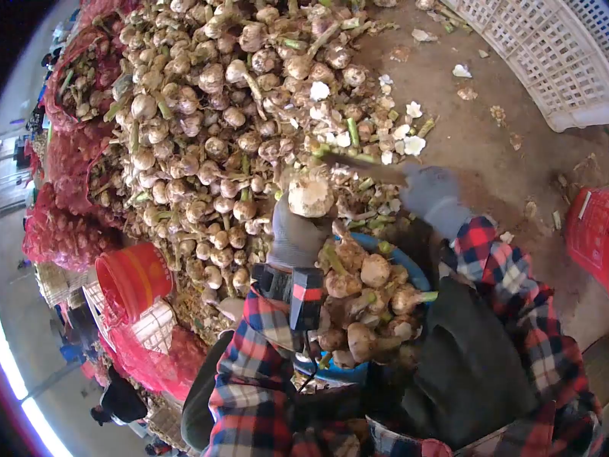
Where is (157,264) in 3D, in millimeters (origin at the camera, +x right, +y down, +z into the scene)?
(-528, 125, 709)

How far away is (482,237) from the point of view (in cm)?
22.5

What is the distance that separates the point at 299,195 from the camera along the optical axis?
26.0 cm

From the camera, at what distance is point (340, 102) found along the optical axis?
0.428 metres

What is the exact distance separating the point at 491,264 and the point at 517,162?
323mm

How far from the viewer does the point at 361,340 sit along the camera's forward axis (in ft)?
1.019

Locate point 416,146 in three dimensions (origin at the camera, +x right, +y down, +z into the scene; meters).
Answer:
(0.221, -0.168, 0.413)

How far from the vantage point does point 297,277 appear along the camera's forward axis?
23.6 cm

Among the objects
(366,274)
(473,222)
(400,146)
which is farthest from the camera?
(400,146)

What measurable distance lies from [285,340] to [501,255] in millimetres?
280

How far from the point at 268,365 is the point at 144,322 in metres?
0.795

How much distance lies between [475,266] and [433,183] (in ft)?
0.400

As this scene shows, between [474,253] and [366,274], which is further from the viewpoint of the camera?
[366,274]

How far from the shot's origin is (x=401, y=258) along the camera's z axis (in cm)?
37.1

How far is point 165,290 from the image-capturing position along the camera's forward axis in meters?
0.781

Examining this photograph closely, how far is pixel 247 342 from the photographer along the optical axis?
25.6 centimetres

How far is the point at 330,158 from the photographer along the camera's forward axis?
304mm

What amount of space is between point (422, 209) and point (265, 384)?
0.307m

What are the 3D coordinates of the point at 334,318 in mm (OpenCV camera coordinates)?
(50, 155, 379)

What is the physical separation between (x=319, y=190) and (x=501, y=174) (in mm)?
413

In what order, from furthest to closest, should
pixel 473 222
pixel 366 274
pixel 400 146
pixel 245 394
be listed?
pixel 400 146, pixel 366 274, pixel 473 222, pixel 245 394
